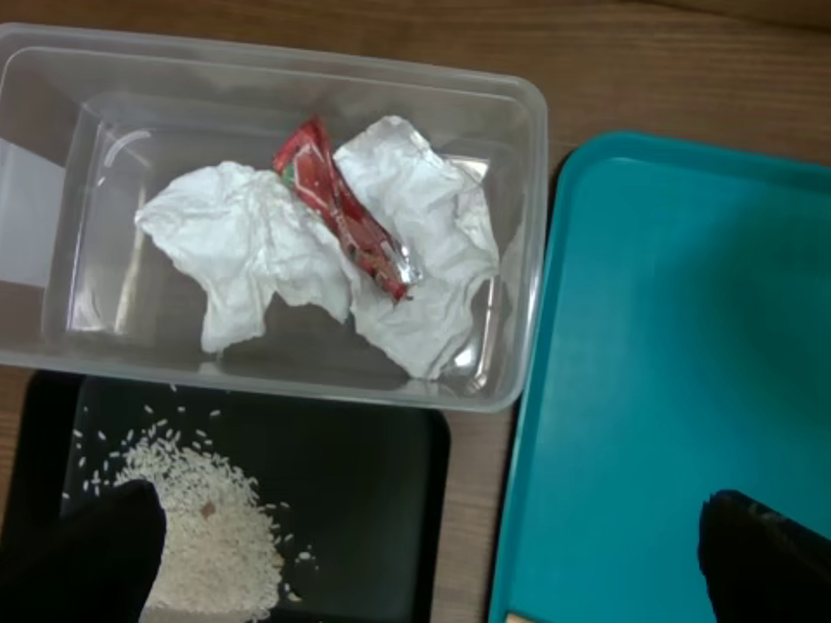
By how much, and which way, is the red packet at (303, 165) off to the side of the gripper?
[a] right: 85 mm
[b] left: 85 mm
[b] left: 85 mm
Determine if the end effector, advanced 700 mm along its pointing direction, would still be short of the red packet at (303, 165).
[a] No
[b] Yes
[a] No
Tell me the sideways offset of the black tray at (347, 459) relative to the end effector.
[a] right: 61 mm
[b] left: 61 mm
[b] left: 61 mm
How far does the black tray at (347, 459) lie from the point of view of this shot?
[a] 193 mm
[b] 392 mm
[c] 47 mm
[d] 95 mm
[b] 392 mm
